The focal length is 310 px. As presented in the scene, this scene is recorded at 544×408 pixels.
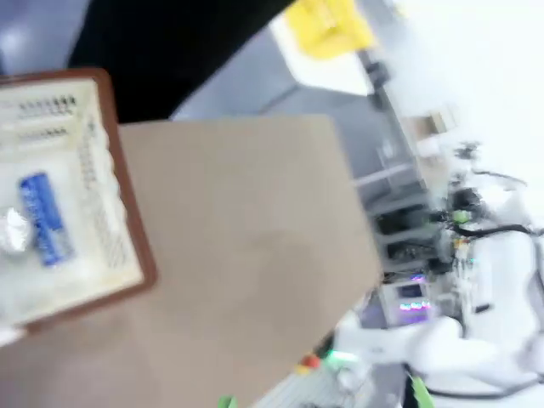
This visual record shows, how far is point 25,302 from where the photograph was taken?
325mm

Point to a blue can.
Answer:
[42,218]

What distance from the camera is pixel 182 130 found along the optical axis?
547mm
